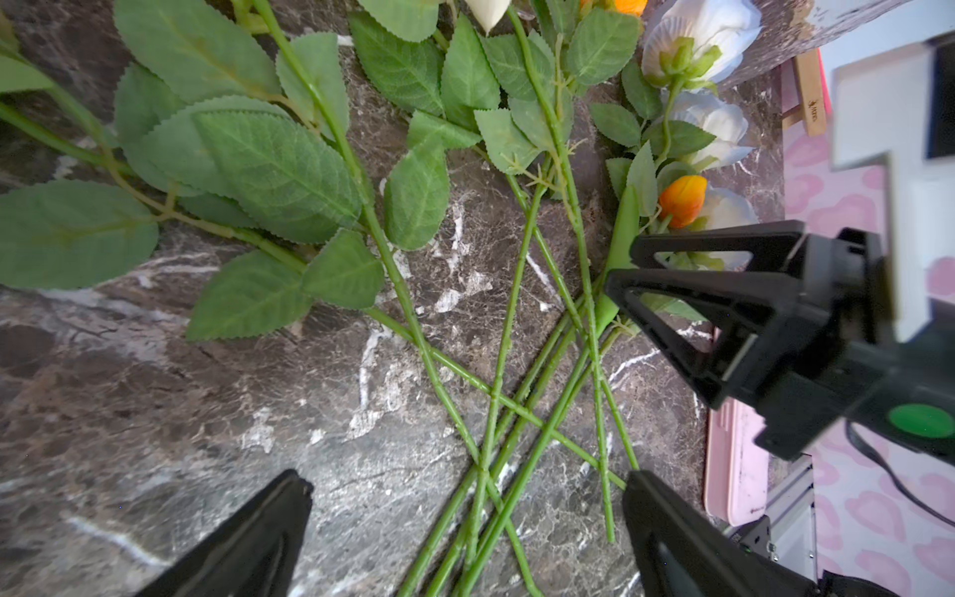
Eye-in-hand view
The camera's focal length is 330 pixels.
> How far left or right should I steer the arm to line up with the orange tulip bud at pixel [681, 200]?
17.9 cm to the right.
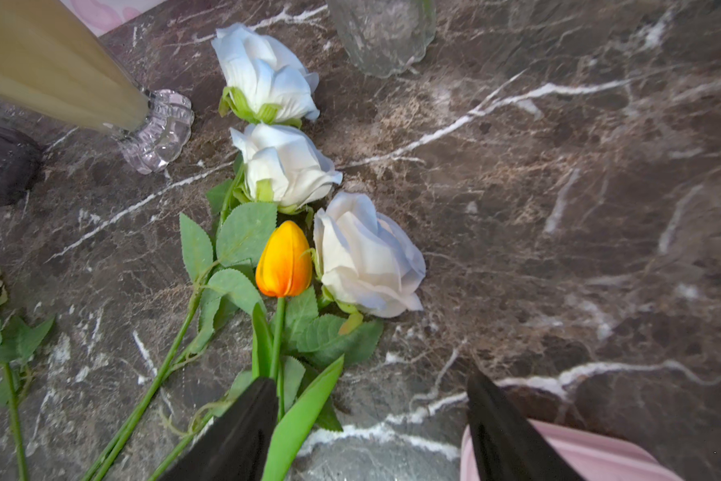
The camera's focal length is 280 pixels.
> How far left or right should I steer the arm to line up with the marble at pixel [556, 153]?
12.0 cm to the right.
